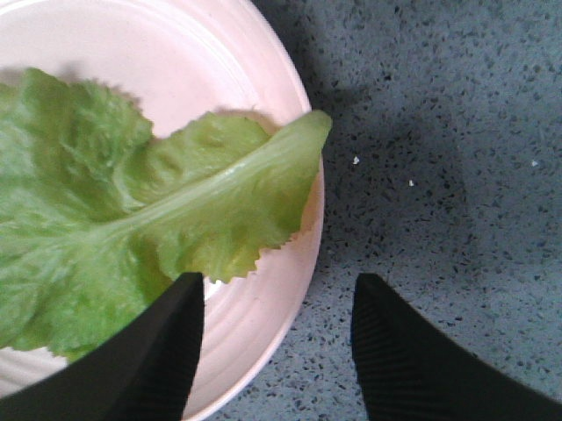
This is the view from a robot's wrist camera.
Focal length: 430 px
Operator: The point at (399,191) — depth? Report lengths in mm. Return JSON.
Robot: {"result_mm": 176}
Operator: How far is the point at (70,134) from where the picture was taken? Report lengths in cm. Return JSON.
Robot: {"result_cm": 16.5}
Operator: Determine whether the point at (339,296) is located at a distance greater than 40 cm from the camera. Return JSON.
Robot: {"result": false}
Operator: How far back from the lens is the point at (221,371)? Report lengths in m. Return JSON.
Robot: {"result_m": 0.168}
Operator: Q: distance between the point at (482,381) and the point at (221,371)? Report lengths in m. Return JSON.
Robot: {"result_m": 0.119}
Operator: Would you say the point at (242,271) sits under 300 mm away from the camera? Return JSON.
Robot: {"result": true}
